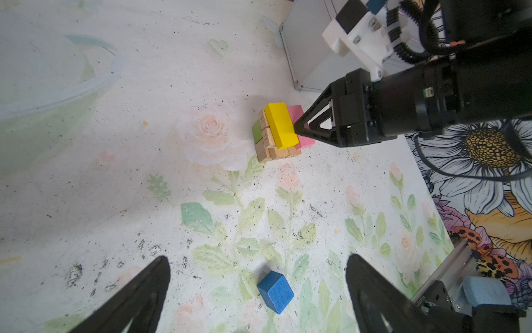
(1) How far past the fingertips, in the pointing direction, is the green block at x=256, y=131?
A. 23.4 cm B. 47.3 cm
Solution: A
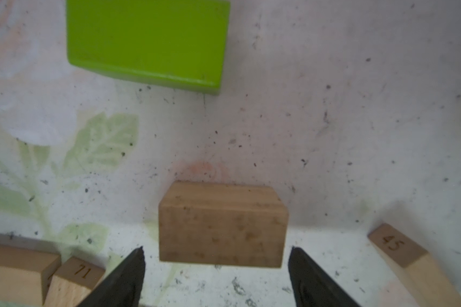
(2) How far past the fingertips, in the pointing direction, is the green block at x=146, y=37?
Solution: 1.8 cm.
